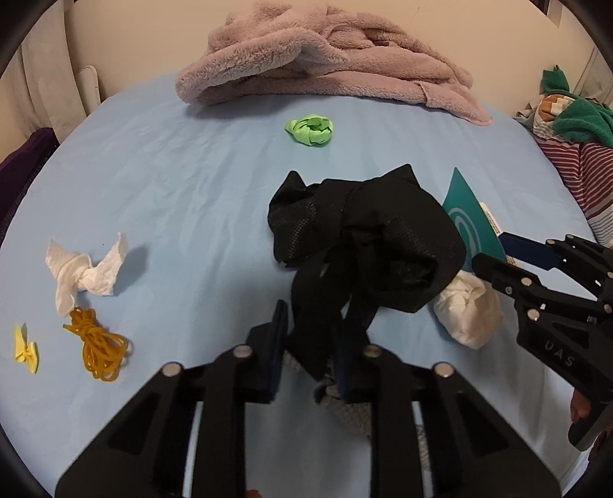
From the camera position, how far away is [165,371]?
6.2 centimetres

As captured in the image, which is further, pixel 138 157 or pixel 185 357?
pixel 138 157

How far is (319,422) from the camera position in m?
0.113

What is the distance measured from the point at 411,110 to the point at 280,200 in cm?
32.4

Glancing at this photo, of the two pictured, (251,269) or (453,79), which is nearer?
(251,269)

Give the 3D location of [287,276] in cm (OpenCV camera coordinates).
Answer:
(-1.4, 1.9, 16.1)

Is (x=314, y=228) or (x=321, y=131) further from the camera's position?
(x=321, y=131)

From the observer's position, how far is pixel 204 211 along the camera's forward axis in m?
0.186

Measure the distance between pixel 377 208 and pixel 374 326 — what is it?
0.083 m

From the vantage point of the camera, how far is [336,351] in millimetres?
84

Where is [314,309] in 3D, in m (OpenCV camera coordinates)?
(0.003, 0.027, 0.105)

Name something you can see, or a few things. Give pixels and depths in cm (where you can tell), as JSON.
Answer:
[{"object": "green crumpled wad", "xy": [309, 130], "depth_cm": 22.5}, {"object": "black mesh cloth", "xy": [364, 245]}, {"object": "grey knotted rag", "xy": [345, 414], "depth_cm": 10.0}, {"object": "blue sheet", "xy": [184, 199], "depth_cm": 19.2}, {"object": "purple cloth", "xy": [23, 153]}, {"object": "yellow scrap", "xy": [27, 347]}]

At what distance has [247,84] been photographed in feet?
0.947

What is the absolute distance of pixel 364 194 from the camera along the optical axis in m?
0.111

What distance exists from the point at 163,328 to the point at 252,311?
2.65 inches

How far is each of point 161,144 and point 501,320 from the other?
39.5cm

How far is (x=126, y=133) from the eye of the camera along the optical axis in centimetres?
26.6

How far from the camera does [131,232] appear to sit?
0.172 metres
